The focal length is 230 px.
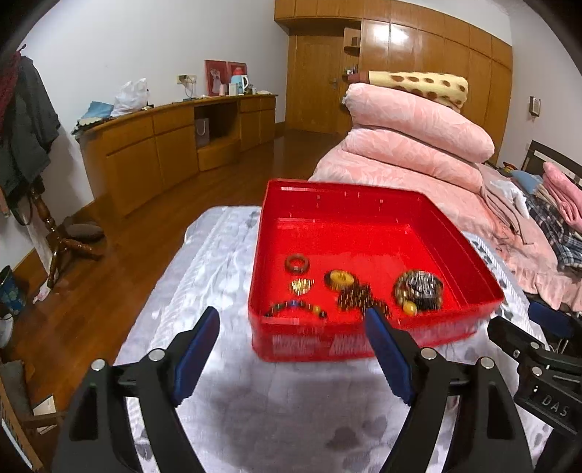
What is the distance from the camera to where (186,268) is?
10.00 inches

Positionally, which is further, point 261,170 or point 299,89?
point 299,89

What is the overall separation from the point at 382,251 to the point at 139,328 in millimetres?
320

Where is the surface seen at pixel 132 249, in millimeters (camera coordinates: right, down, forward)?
(-866, 58, 1015)

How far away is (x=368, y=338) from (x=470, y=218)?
2.460ft

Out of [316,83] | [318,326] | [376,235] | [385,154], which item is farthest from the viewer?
[316,83]

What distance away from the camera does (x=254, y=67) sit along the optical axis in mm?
2410

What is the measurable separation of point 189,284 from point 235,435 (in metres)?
0.167

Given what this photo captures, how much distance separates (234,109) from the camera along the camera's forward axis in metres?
1.856

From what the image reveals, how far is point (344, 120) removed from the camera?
3.244m

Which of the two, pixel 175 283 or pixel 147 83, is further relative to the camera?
pixel 147 83

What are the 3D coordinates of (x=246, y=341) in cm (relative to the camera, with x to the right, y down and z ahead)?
(-4.0, 9.4, 18.5)

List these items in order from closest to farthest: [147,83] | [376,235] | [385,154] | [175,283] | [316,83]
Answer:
1. [175,283]
2. [376,235]
3. [385,154]
4. [147,83]
5. [316,83]

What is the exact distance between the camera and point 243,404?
0.452 ft

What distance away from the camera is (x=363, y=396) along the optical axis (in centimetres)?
14.5

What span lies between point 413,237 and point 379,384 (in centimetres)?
25.5

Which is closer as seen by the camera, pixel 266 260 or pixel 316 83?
pixel 266 260

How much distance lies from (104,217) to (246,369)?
175.5 cm

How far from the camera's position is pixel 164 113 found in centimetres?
116.5

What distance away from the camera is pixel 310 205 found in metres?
0.335

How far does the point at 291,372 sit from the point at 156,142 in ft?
5.065

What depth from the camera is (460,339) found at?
0.174 m

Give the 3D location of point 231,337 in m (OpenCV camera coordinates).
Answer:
(-0.054, 0.092, 0.187)
